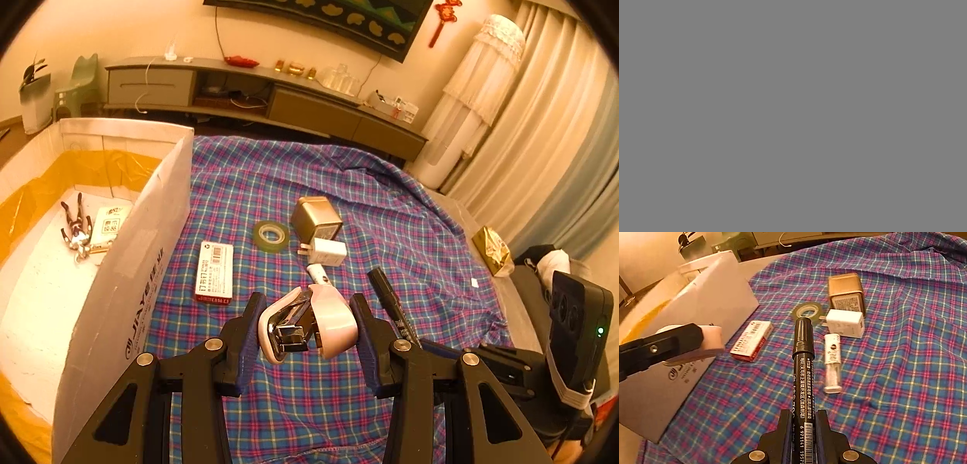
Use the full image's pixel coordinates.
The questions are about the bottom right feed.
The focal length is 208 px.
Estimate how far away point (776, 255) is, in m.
0.529
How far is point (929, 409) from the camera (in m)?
0.171
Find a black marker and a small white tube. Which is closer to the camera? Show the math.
Black marker: at (803, 390), depth ≈ 12.6 cm
Small white tube: at (833, 363), depth ≈ 23.4 cm
Depths: 12.6 < 23.4
Closer: black marker
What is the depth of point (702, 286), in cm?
26.6
